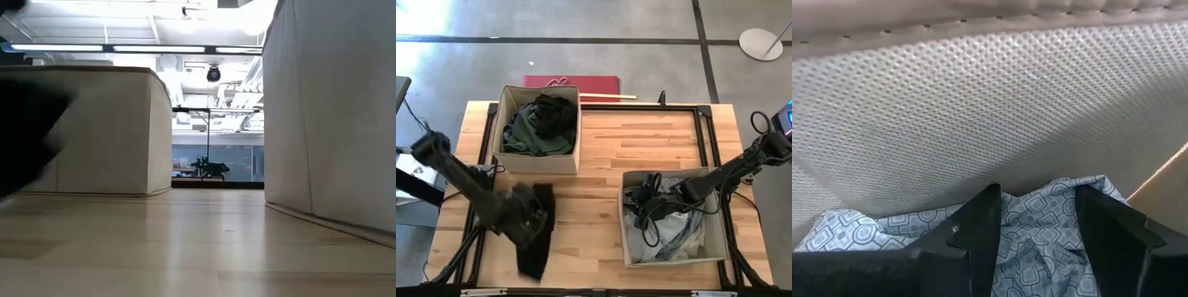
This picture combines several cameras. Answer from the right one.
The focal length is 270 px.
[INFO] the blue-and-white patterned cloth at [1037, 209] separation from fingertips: 0.8 centimetres.
